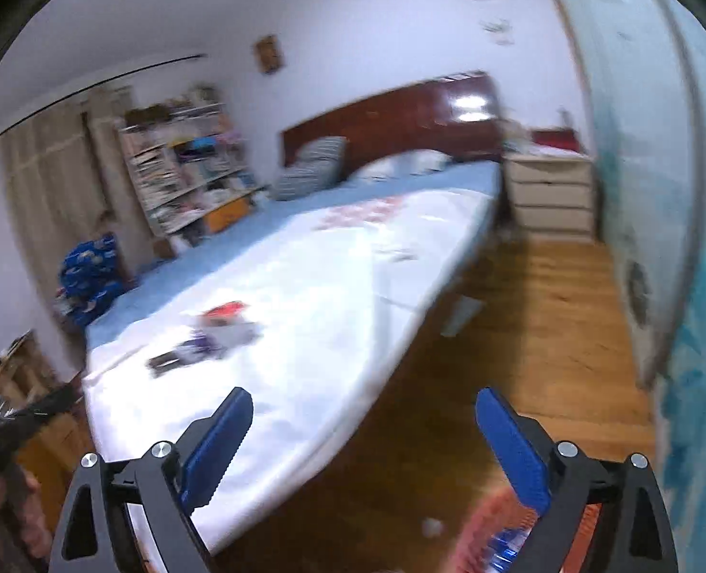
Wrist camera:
Query: I want to know how far point <409, 353> is from the camera. In centimetres, please. No need to be exact.
Result: Approximately 42 centimeters.
Query: Say whether point <469, 227> sits closer to the lens than point <375, 347> does. (yes/no)
Result: no
Query: Estimate the camera's range to point <326, 147>. In centimetres, please. No need to be exact.
Result: I'd estimate 200 centimeters.
Query: Give me the range from the camera to point <480, 154>. In centimetres, please. No need to be exact.
Result: Close to 154 centimeters.
